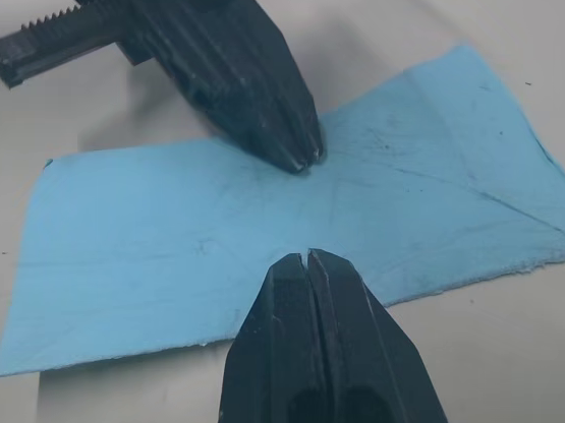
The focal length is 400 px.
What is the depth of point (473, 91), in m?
0.13
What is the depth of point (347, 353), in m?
0.06
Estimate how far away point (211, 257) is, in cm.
10.7
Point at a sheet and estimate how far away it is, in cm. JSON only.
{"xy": [151, 235], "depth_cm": 11.3}
